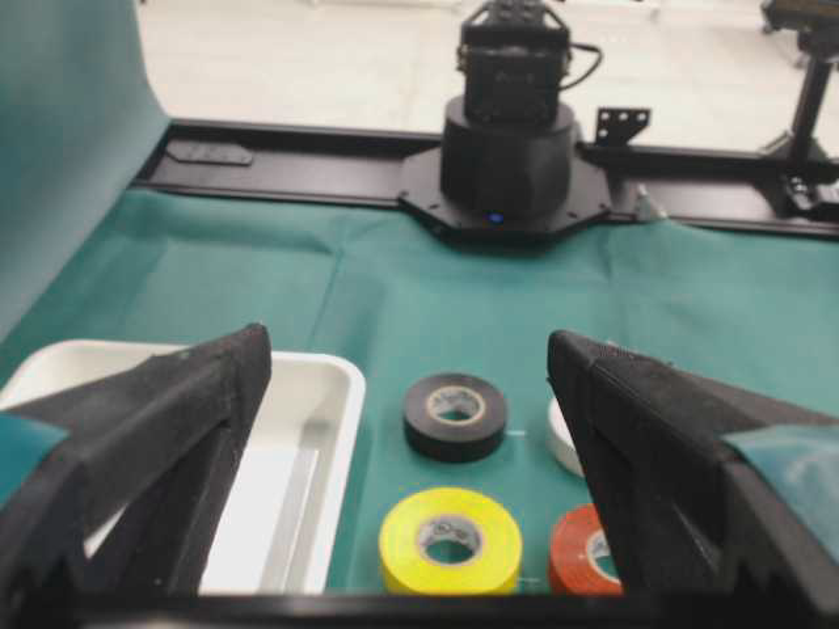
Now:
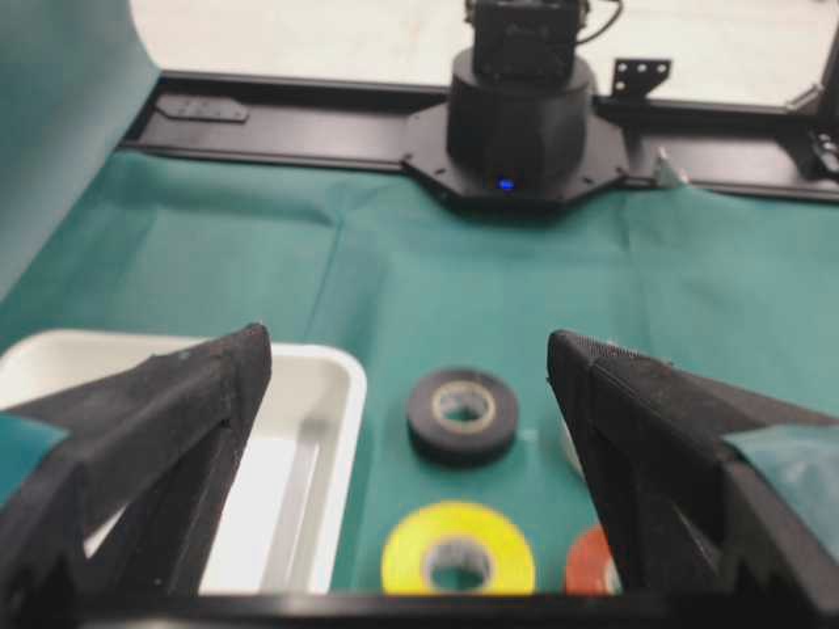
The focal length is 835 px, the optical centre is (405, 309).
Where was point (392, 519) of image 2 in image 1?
[389, 505]
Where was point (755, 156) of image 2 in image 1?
[731, 196]
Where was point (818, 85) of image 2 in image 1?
[789, 132]
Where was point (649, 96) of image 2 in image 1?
[630, 142]
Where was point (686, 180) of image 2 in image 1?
[665, 215]
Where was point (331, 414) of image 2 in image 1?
[331, 414]
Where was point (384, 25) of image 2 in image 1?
[381, 97]
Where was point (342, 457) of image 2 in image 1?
[342, 446]
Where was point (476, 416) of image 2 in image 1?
[468, 414]
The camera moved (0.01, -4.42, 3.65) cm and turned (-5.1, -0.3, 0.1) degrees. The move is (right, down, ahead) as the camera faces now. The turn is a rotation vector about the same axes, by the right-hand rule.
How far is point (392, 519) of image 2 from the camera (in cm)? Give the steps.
Same point in image 1: (389, 505)
Lens distortion: small
Without the rotation = (389, 505) rotated by (5.1, 0.3, -0.1) degrees = (394, 428)
Parallax in y = 428 - 519 = -91 px
Pixels from centre = 428 - 309 = 119 px
Depth = (focal length * move down - pixels from centre * move ahead) / parallax = (835 * (-4.42) - 119 * 3.65) / (-91) = (-3690.7 - 434.35) / (-91) = -4125.05 / (-91) = 45.3 cm
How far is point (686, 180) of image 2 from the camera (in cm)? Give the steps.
Same point in image 1: (665, 215)
Lens distortion: small
Without the rotation = (665, 215) rotated by (5.1, 0.3, -0.1) degrees = (673, 138)
Parallax in y = 138 - 180 = -42 px
Pixels from centre = 138 - 309 = -171 px
Depth = (focal length * move down - pixels from centre * move ahead) / parallax = (835 * (-4.42) - (-171) * 3.65) / (-42) = (-3690.7 - (-624.15)) / (-42) = -3066.55 / (-42) = 73.0 cm
